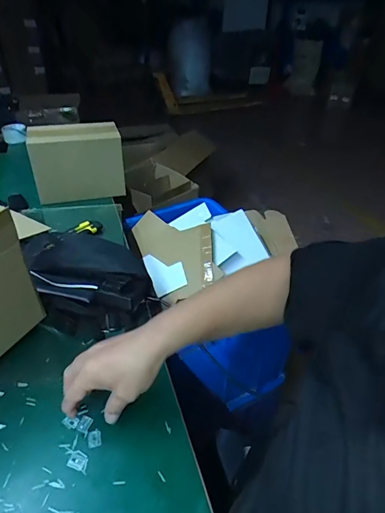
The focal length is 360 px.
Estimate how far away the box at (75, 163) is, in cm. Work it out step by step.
Edge pixels: (30, 163), (123, 163)
Real size ≈ 25.3 cm
Size in pixels = 123 - 30 = 93 px
Distance = focal length × real size / size in pixels = 360 × 25.3 / 93 = 97.9 cm
